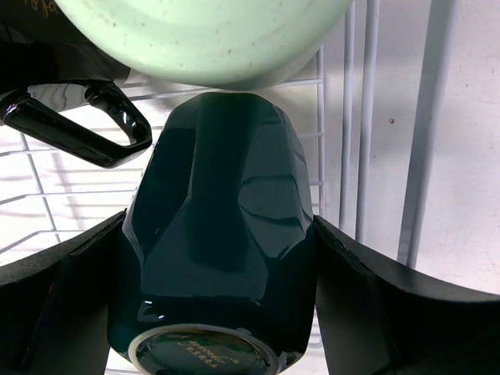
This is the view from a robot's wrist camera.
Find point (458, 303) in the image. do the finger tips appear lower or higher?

higher

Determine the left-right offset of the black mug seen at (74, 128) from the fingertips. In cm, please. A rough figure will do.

5 cm to the left

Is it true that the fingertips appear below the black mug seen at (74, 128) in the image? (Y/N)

Y

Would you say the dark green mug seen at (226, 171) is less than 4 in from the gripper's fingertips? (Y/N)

Y

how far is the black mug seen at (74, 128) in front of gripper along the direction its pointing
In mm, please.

roughly 13 mm

